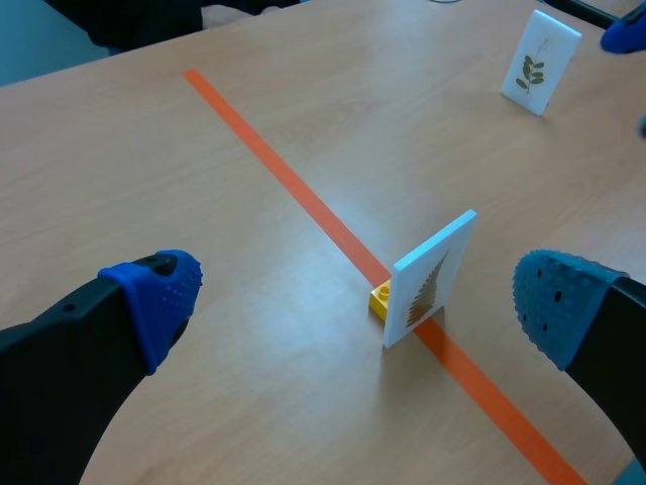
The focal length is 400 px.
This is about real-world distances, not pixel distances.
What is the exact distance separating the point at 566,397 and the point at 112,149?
0.46 m

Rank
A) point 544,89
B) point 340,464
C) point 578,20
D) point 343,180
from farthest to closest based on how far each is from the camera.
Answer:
point 578,20 → point 544,89 → point 343,180 → point 340,464

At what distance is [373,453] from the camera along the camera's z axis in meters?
0.25

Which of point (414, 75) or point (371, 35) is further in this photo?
point (371, 35)

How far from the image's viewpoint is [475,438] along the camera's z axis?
258 mm

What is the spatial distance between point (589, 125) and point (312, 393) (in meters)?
0.42

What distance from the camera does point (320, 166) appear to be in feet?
1.29

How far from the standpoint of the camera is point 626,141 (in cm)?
42.7

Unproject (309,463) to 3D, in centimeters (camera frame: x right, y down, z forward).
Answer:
(-1.1, 13.4, 24.7)

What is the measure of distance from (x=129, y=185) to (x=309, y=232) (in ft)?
0.59

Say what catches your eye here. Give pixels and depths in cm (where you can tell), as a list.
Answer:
- small yellow brick (381,299)
- card (431,278): 25.9 cm

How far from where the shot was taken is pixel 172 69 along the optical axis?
479mm

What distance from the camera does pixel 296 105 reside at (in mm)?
444

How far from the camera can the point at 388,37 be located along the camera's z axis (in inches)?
20.49

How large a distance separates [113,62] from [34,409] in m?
0.54

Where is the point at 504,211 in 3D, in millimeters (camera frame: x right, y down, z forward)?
(164, -35, 364)

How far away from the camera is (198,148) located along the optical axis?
15.95 inches

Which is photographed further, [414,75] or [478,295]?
[414,75]
